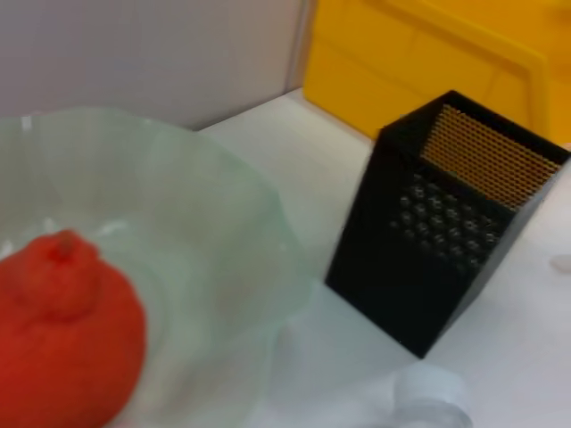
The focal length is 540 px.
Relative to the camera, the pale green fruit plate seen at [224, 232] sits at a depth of 30.3 centimetres.
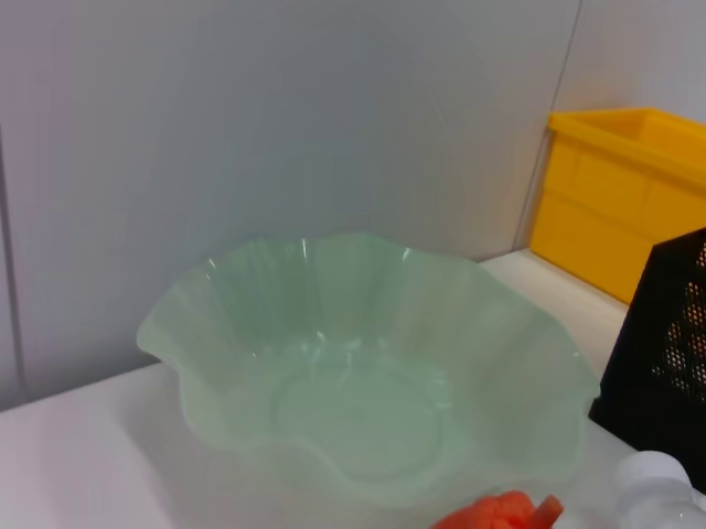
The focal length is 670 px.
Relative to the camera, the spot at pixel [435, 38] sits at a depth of 41.5 centimetres.
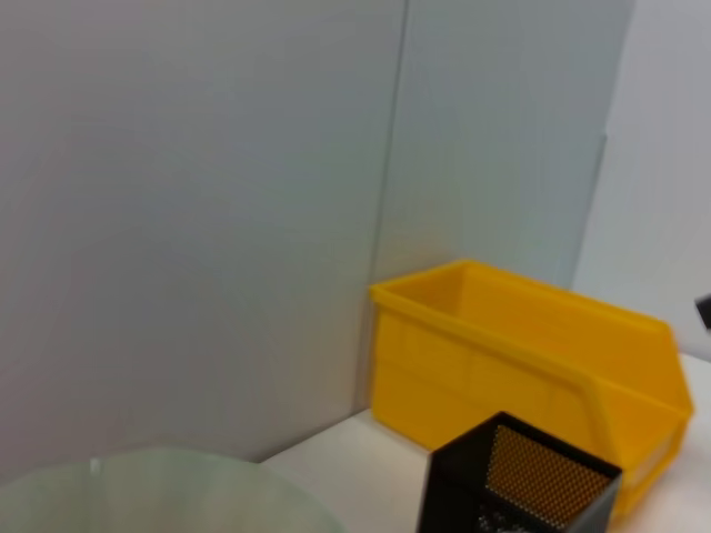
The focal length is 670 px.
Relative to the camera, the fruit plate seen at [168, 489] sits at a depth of 39.5 centimetres.
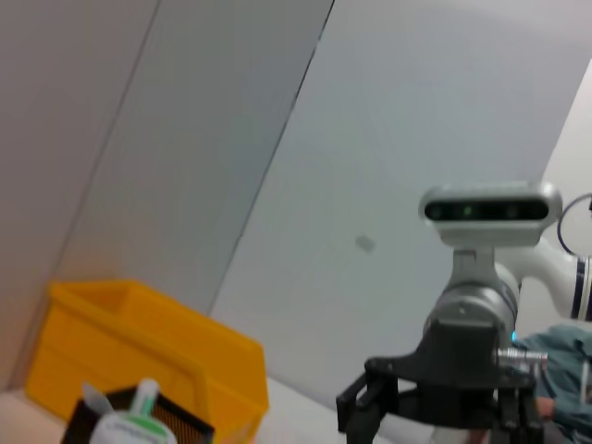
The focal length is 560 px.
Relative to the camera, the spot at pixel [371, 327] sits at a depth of 88.1 centimetres.
